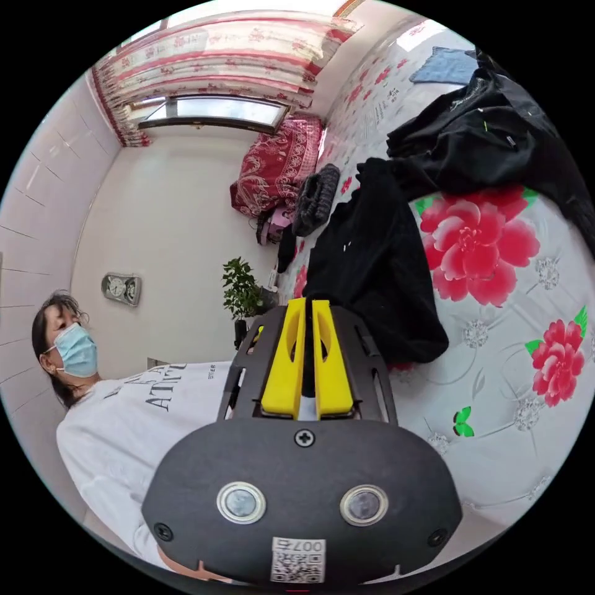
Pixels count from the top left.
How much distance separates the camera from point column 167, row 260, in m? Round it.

Roughly 1.60 m.

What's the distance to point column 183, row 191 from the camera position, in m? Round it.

The camera is 1.54 m from point column 183, row 191.

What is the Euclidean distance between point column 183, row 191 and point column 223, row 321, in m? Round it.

Roughly 1.63 m in a straight line.

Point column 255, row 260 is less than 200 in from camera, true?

Yep

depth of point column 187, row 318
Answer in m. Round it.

1.73 m from the camera.

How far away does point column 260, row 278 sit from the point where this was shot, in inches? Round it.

Its depth is about 75 in.

